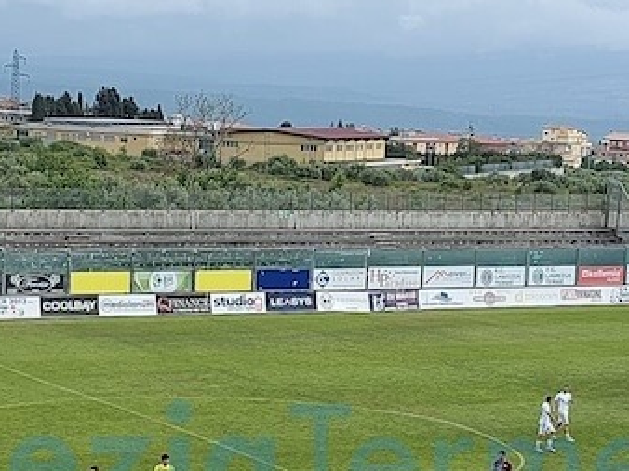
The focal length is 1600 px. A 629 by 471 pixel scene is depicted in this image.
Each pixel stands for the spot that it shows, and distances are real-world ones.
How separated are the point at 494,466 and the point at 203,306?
3022 centimetres

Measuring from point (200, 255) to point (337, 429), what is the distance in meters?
24.2

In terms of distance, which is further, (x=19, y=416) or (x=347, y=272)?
(x=347, y=272)

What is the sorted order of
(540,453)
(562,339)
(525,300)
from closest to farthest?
(540,453)
(562,339)
(525,300)

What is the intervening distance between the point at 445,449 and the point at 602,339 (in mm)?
21760

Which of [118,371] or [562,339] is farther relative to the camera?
[562,339]

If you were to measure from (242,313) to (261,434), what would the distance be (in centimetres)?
2382

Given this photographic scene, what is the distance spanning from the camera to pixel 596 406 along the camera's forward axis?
43873 millimetres

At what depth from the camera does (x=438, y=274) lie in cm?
6659

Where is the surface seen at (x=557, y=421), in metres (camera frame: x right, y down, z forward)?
(6.07, 4.65, 39.84)

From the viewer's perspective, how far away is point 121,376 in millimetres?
46178

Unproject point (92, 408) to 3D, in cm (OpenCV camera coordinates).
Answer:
(-573, 446, 4093)

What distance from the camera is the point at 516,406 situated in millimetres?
43431

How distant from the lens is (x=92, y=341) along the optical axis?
53.3 m

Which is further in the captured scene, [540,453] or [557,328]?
[557,328]

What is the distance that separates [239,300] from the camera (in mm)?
62190

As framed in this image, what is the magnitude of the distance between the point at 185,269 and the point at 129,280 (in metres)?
2.31

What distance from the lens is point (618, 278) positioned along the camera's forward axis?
70160mm

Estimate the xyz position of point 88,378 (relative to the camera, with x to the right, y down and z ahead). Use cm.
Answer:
(-648, 410, 4557)

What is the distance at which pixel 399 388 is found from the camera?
45801mm

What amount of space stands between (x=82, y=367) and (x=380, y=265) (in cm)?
2052

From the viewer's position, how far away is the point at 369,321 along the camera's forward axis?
61.6 m

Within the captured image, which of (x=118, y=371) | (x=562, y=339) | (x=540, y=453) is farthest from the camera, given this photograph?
(x=562, y=339)
